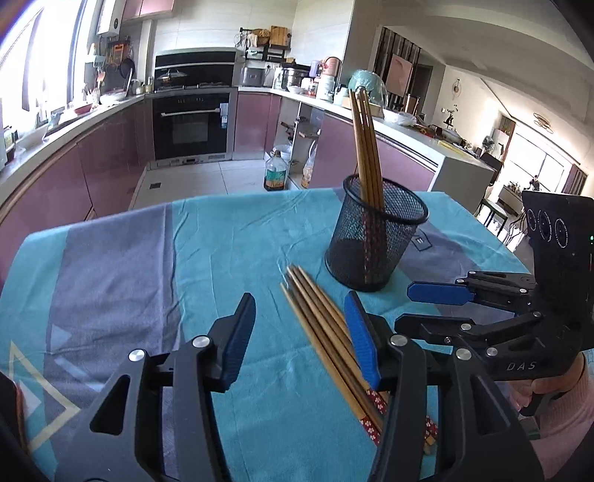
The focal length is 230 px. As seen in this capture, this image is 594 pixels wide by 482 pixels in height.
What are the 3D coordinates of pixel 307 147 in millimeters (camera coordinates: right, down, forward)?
(61, -707, 1647)

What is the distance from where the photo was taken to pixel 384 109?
0.950 metres

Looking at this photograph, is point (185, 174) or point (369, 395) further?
point (185, 174)

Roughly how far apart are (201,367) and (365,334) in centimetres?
6.2

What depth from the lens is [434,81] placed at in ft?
9.674

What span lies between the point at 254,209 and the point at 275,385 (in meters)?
0.218

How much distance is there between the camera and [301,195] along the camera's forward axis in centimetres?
33.9

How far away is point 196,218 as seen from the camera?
258 millimetres

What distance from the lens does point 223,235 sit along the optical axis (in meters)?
0.250

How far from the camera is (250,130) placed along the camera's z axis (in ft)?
6.766

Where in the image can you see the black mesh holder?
(374, 236)

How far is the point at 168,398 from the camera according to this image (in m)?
0.110

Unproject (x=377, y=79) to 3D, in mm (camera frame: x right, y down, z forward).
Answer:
(556, -1150, 1266)

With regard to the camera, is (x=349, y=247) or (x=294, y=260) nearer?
(x=349, y=247)

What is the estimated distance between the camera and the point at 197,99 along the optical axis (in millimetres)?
1633

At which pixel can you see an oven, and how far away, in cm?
(193, 122), 177.4 cm

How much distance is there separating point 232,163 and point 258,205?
207.7 centimetres

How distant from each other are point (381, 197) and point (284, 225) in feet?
0.413
